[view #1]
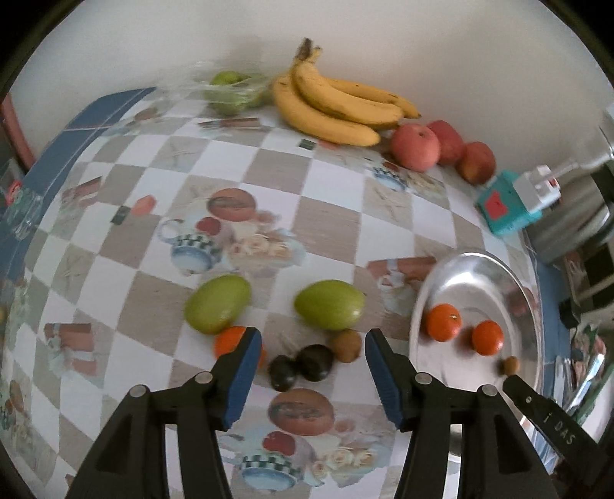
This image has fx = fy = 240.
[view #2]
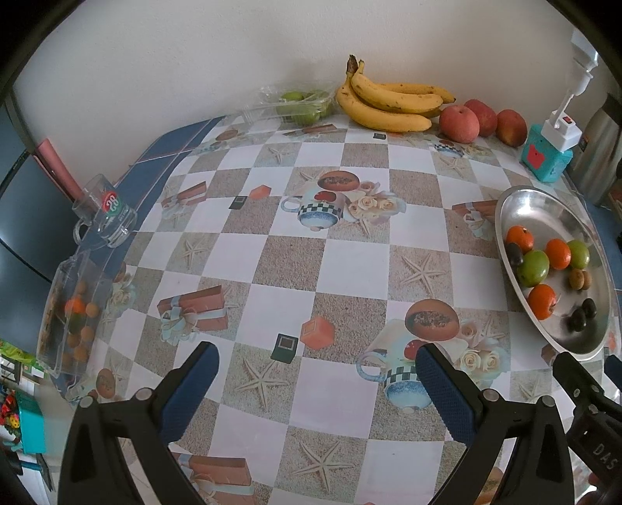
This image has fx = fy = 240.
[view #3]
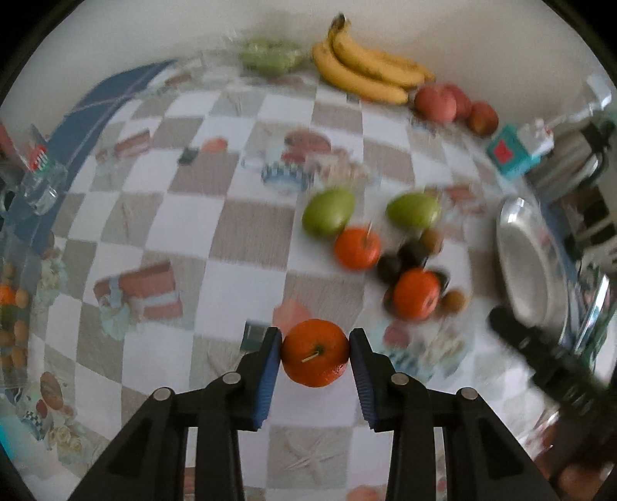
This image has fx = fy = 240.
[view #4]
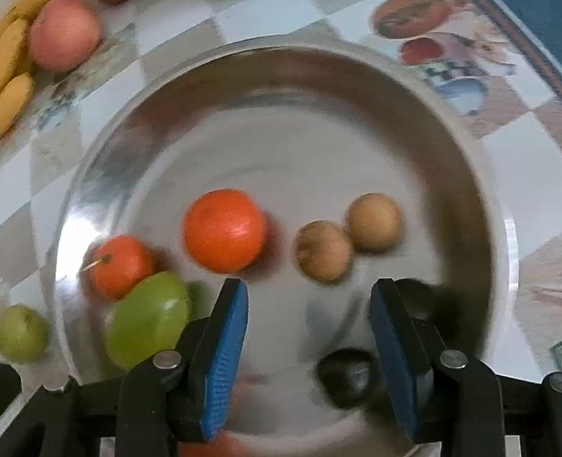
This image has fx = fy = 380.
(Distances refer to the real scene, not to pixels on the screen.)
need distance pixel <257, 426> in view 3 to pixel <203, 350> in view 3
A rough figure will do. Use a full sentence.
As the crow flies, pixel <257, 426> in view 3 to pixel <203, 350> in view 3 is 5 in.
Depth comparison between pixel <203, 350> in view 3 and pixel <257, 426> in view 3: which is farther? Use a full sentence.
Seen from the camera, of pixel <203, 350> in view 3 and pixel <257, 426> in view 3 the further one is pixel <203, 350> in view 3.
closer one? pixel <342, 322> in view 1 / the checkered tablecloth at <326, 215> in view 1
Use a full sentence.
Of pixel <342, 322> in view 1 and the checkered tablecloth at <326, 215> in view 1, nearest the camera position is pixel <342, 322> in view 1.
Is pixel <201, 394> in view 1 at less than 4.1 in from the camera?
yep
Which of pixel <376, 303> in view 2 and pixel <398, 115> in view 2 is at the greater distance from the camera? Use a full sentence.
Of pixel <376, 303> in view 2 and pixel <398, 115> in view 2, the one sitting further away is pixel <398, 115> in view 2.
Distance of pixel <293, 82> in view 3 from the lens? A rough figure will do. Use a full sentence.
Relative to the camera, pixel <293, 82> in view 3 sits at a depth of 11 in.
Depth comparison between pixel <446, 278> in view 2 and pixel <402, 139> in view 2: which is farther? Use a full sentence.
Comparing how far pixel <446, 278> in view 2 and pixel <402, 139> in view 2 are from the camera, the farther is pixel <402, 139> in view 2.
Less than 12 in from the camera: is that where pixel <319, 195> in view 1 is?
yep
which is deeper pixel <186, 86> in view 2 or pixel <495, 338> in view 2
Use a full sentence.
In terms of distance to the camera, between pixel <186, 86> in view 2 and pixel <495, 338> in view 2 the larger belongs to pixel <186, 86> in view 2.
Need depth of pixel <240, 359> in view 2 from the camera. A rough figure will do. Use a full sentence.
The estimated depth of pixel <240, 359> in view 2 from the camera is 8 in.
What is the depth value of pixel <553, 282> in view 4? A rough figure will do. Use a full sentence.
Looking through the camera, pixel <553, 282> in view 4 is about 5 in away.
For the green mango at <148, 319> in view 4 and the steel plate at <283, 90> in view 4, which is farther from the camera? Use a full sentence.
Of the green mango at <148, 319> in view 4 and the steel plate at <283, 90> in view 4, the camera is farther from the steel plate.
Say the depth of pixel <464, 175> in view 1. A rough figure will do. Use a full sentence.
From where the picture was taken, pixel <464, 175> in view 1 is about 12 in away.
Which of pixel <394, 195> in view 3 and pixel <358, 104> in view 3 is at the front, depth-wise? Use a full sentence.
Of pixel <394, 195> in view 3 and pixel <358, 104> in view 3, nearest the camera position is pixel <394, 195> in view 3.
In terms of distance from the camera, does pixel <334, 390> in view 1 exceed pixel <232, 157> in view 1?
nope
